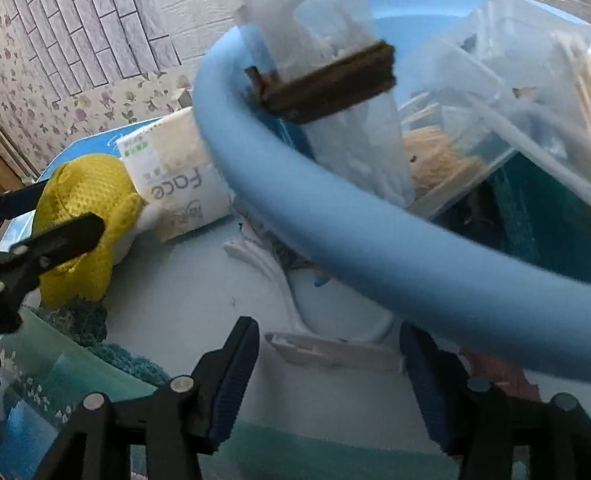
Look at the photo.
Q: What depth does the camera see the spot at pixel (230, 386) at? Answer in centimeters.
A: Somewhere near 8.3 cm.
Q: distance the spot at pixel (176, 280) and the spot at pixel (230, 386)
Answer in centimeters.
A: Somewhere around 9.3 cm.
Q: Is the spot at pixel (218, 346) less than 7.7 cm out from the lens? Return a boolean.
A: false
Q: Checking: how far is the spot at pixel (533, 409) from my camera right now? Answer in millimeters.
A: Looks like 56 mm.
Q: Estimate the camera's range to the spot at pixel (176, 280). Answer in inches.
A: Around 6.4 in.
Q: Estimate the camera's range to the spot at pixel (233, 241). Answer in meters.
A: Its depth is about 0.166 m.
